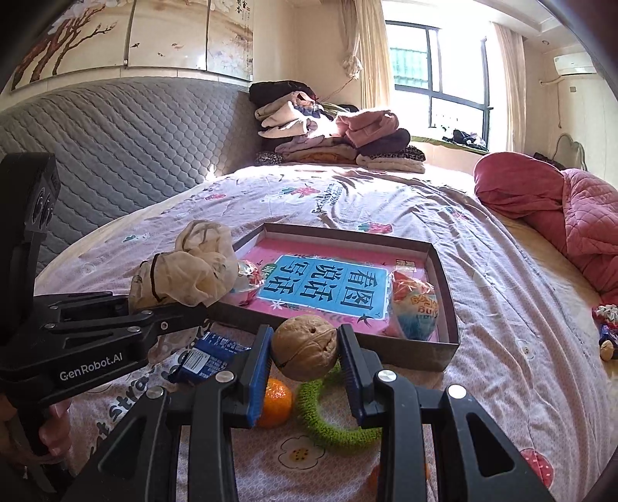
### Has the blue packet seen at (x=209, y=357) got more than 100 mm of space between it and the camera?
Yes.

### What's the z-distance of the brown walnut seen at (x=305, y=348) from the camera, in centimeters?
Approximately 10.1 cm.

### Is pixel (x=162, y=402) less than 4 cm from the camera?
No.

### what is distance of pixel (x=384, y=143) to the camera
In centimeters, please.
Approximately 106.4 cm.

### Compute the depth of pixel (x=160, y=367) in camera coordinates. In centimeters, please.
Approximately 18.7 cm.

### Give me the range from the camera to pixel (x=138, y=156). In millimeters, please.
Approximately 630 mm.

